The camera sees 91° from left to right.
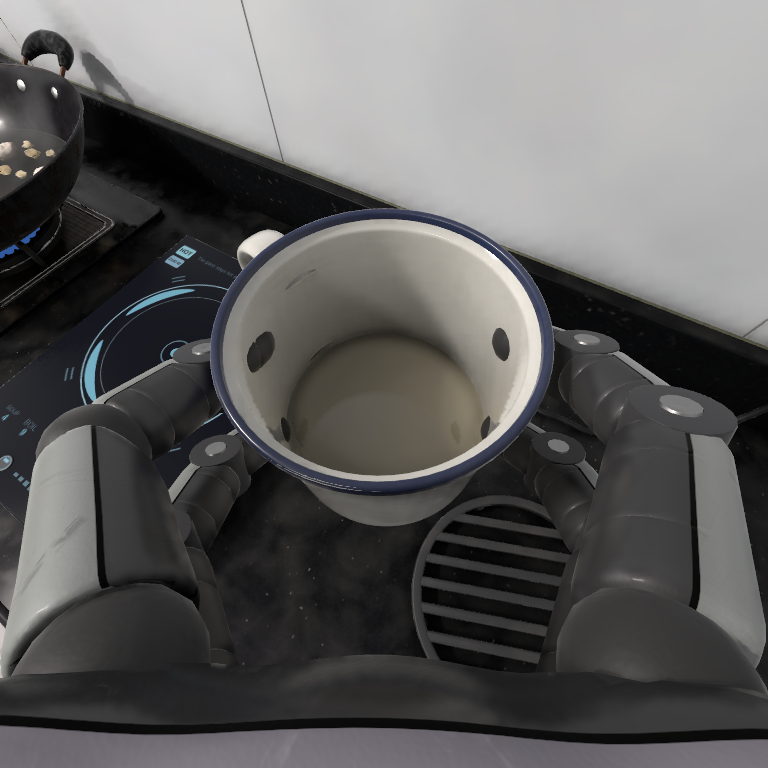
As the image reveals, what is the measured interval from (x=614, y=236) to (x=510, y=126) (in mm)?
142

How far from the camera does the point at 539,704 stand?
1.23 inches

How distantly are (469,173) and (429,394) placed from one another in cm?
33.2

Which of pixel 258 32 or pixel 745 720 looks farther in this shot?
pixel 258 32

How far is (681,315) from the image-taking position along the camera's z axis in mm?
385

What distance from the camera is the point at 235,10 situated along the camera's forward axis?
394mm

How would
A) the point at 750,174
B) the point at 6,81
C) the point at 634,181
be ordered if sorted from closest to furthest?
the point at 750,174, the point at 634,181, the point at 6,81

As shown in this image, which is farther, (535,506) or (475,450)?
(535,506)

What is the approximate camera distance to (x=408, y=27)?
32.2 cm

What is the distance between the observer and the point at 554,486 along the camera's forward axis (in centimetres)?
11.0

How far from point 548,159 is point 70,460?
0.407m

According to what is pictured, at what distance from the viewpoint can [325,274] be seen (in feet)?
0.429

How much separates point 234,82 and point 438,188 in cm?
29.2

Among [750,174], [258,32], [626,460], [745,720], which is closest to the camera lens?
[745,720]

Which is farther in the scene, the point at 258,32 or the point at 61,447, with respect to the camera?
the point at 258,32

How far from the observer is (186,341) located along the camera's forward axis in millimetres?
434

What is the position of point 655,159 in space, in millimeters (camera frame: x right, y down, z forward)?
(216, -178, 301)

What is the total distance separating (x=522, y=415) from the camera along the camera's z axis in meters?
0.085

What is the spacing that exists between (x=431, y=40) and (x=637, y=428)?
0.391 meters

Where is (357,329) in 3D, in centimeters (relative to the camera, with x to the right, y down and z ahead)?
(-1.2, -2.4, 16.5)

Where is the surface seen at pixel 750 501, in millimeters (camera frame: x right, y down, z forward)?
(375, 120, 386)

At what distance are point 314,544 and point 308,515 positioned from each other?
0.029 m

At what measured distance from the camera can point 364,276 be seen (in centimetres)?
13.8
